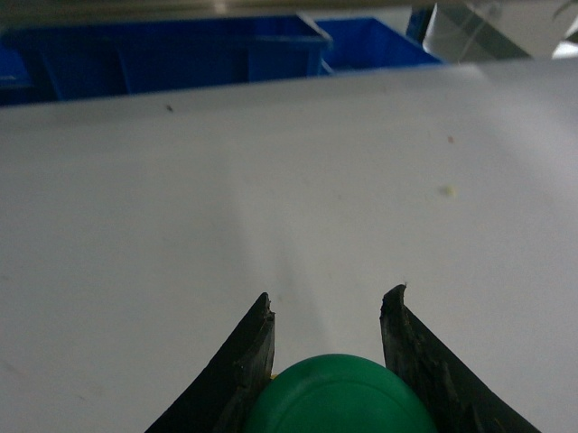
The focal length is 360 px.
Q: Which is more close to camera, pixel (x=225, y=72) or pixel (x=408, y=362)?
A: pixel (x=408, y=362)
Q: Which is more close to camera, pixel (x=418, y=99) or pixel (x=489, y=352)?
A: pixel (x=489, y=352)
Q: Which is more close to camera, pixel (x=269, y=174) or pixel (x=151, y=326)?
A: pixel (x=151, y=326)
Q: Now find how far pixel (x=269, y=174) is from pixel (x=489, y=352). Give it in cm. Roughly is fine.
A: 18
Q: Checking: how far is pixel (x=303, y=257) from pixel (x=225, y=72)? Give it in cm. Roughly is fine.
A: 47
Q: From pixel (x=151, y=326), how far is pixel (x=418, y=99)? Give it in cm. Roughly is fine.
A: 30
